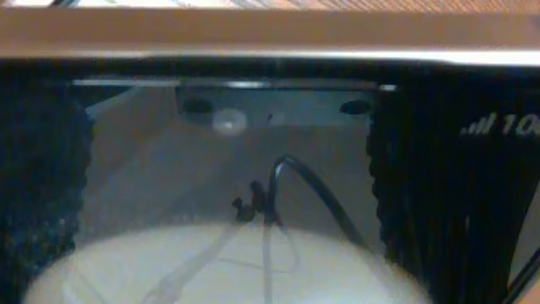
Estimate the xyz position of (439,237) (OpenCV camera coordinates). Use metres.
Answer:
(0.020, 0.010, 0.065)

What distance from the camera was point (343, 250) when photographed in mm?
67

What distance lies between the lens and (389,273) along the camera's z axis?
6.9 centimetres

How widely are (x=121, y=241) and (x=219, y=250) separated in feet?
0.040

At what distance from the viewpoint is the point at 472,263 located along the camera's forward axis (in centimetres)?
6.7

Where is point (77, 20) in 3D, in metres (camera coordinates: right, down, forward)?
(-0.018, -0.012, 0.051)

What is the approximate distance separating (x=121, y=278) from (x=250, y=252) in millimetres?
18

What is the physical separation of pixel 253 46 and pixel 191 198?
0.79 inches

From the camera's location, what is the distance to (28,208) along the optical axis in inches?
2.34

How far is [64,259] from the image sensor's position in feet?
0.215

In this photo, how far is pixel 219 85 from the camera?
52mm

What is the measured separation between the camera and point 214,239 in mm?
65

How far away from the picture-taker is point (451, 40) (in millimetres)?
51

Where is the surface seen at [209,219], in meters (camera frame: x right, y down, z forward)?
(-0.007, 0.008, 0.063)

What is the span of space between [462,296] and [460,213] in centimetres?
1.5

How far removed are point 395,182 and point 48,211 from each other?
1.57 inches

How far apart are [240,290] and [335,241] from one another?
15 mm

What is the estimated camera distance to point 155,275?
68 millimetres
